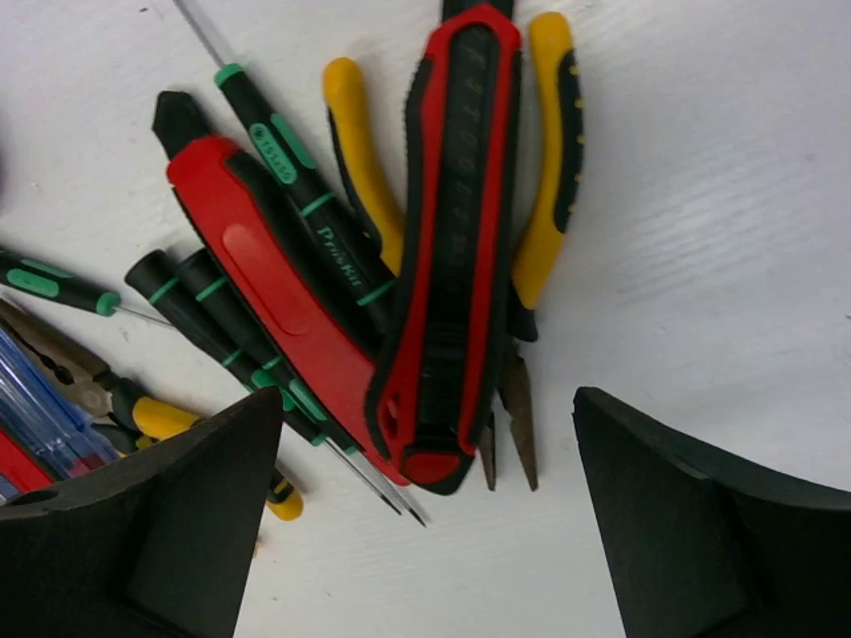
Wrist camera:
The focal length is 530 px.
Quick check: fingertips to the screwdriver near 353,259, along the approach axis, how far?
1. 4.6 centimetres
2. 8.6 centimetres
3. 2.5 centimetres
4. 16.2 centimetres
1.
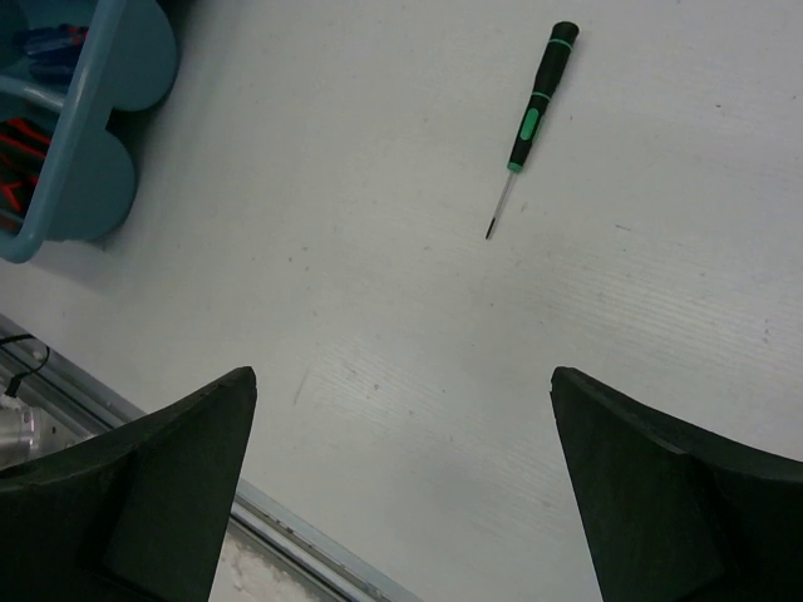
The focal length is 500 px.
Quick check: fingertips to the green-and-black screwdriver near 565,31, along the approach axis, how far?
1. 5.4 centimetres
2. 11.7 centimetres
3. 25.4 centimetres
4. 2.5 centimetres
3.
